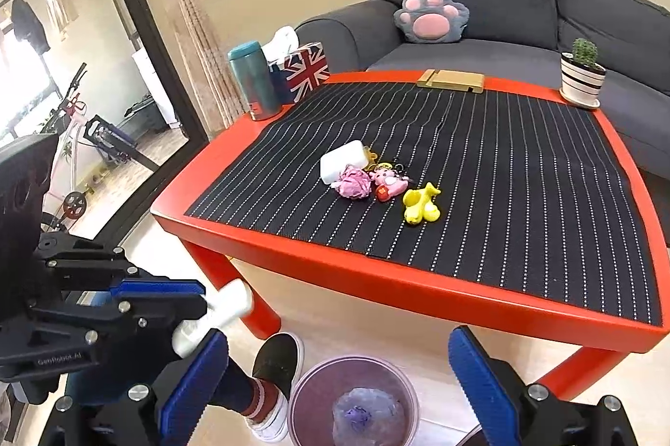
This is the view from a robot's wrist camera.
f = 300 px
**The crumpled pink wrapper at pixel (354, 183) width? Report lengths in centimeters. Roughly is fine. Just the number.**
4

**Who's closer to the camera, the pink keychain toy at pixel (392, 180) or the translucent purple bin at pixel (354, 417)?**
pink keychain toy

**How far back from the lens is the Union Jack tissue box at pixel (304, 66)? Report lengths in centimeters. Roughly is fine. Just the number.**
54

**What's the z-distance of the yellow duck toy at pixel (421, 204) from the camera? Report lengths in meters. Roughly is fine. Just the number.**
0.27

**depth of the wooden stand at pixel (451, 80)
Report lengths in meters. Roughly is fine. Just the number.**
0.46

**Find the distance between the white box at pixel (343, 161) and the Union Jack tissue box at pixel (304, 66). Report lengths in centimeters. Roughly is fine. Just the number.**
37

